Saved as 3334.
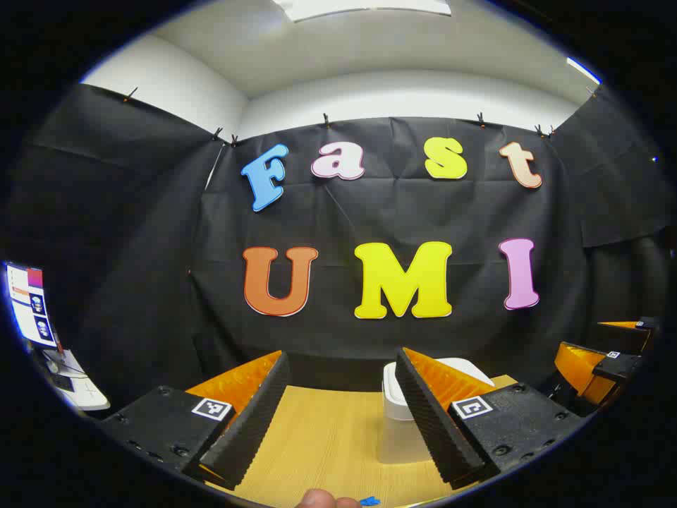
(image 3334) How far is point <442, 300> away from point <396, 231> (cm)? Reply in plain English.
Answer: distance from point <442, 300> to point <396, 231> is roughly 28.6 centimeters
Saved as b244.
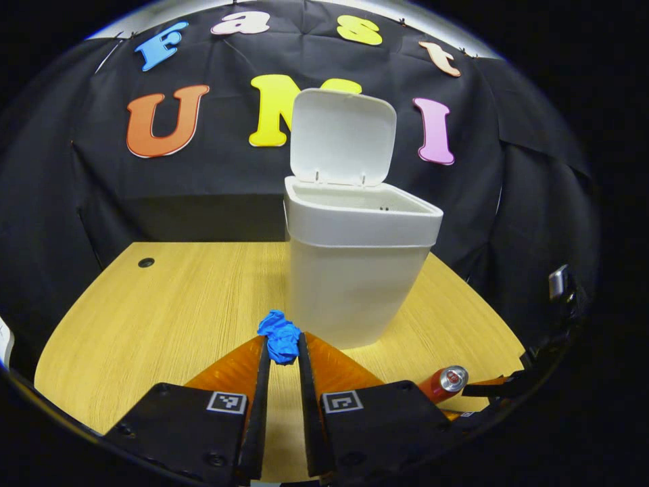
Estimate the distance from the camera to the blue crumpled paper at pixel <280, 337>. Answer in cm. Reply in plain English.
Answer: The distance between the lens and the blue crumpled paper at pixel <280, 337> is 12.7 centimeters.
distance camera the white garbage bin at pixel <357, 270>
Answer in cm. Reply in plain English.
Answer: The white garbage bin at pixel <357, 270> appears at a camera distance of 24.1 centimeters.
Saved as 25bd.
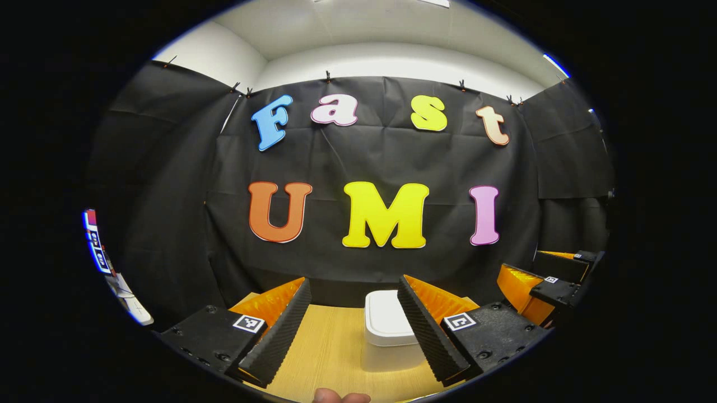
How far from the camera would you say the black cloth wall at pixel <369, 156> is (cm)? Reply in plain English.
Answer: The black cloth wall at pixel <369, 156> appears at a camera distance of 62.3 centimeters.
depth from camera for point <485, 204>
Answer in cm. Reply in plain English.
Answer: From where the picture was taken, point <485, 204> is about 59.5 centimeters away.
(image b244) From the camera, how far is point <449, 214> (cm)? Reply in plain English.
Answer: Relative to the camera, point <449, 214> sits at a depth of 72.3 centimeters.
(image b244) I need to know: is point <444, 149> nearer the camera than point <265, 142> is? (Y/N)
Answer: N
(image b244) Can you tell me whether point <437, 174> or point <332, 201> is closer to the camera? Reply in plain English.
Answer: Of point <437, 174> and point <332, 201>, the lower depth value goes to point <332, 201>.
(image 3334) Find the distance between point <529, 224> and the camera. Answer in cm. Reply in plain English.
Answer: Measured from the camera, point <529, 224> is 60.1 centimeters away.
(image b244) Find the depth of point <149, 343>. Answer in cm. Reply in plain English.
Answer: Point <149, 343> is at a depth of 25.3 centimeters.
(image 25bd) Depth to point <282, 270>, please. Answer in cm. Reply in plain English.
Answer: Measured from the camera, point <282, 270> is 62.2 centimeters away.
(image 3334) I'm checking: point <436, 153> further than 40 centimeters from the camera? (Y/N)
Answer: Y
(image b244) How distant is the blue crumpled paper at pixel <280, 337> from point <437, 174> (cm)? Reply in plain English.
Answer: The Euclidean distance from point <437, 174> to the blue crumpled paper at pixel <280, 337> measures 75.1 centimeters.
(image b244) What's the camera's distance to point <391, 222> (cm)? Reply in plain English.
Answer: The image puts point <391, 222> at a depth of 21.6 centimeters.
